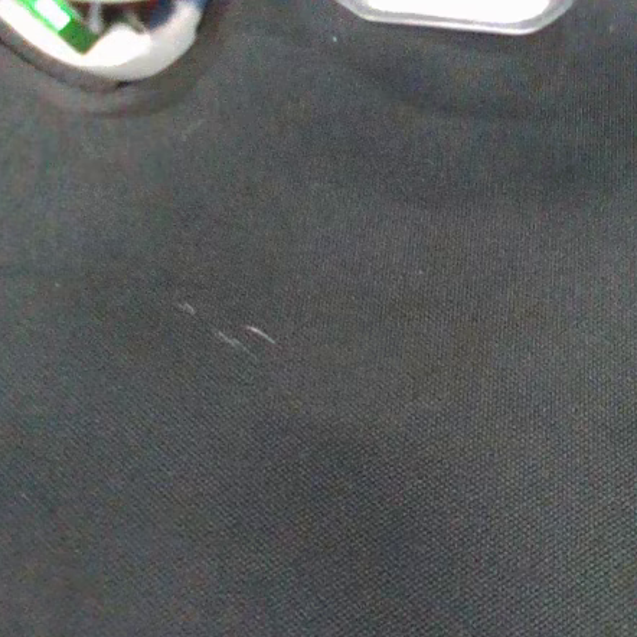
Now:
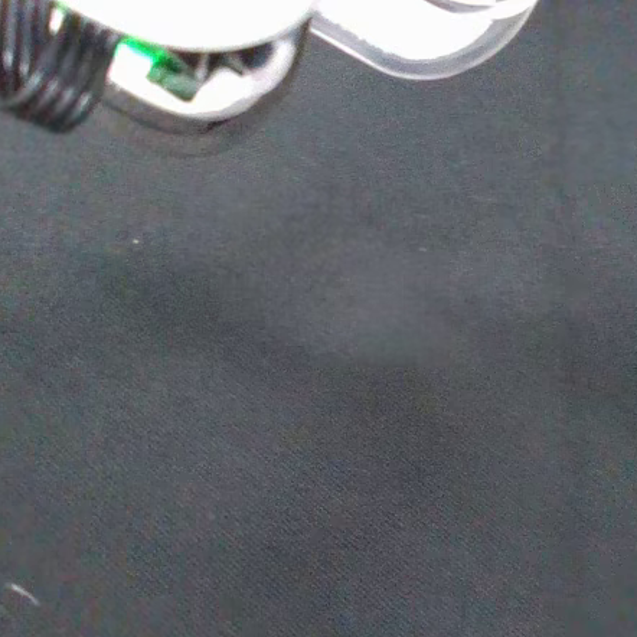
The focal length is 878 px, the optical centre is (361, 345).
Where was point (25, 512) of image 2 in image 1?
[254, 269]
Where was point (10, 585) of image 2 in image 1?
[248, 327]
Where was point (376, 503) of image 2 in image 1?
[572, 257]
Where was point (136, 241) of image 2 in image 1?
[330, 41]
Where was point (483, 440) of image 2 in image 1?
out of view
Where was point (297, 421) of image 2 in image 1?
[490, 189]
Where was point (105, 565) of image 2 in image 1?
[326, 311]
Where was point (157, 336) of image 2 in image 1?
[356, 122]
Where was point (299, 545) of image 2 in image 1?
[498, 294]
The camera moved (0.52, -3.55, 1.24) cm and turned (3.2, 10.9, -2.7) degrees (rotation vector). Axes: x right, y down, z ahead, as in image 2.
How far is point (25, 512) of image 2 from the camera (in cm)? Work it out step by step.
In image 1: (254, 269)
Lens distortion: small
Without the rotation = (254, 269) rotated by (-3.2, -10.9, 2.7) degrees = (82, 307)
Disparity in y = 307 - 512 = -205 px
Pixels from centre = 307 - 345 = -38 px
Depth = (focal length * move down - pixels from centre * move ahead) / disparity = (878 * (-3.55) - (-38) * 1.24) / (-205) = (-3116.9 - (-47.12)) / (-205) = -3069.78 / (-205) = 15.0 cm
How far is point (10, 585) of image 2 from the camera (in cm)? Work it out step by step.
In image 1: (248, 327)
Lens distortion: small
Without the rotation = (248, 327) rotated by (-3.2, -10.9, 2.7) degrees = (72, 367)
Disparity in y = 367 - 585 = -218 px
Pixels from centre = 367 - 345 = 22 px
Depth = (focal length * move down - pixels from centre * move ahead) / disparity = (878 * (-3.55) - 22 * 1.24) / (-218) = (-3116.9 - 27.28) / (-218) = -3144.18 / (-218) = 14.4 cm
